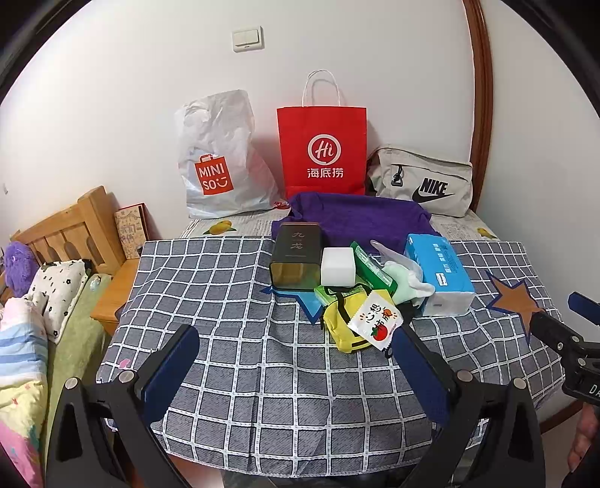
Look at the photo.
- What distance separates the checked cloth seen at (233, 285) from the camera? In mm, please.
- roughly 390 mm
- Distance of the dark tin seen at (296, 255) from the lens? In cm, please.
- roughly 35.5 cm
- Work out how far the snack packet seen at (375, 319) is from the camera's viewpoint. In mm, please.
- roughly 285 mm
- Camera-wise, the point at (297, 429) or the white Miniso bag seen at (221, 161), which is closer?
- the point at (297, 429)
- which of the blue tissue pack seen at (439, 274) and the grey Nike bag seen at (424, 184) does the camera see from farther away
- the grey Nike bag
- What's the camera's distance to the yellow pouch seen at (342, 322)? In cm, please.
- roughly 29.3 cm
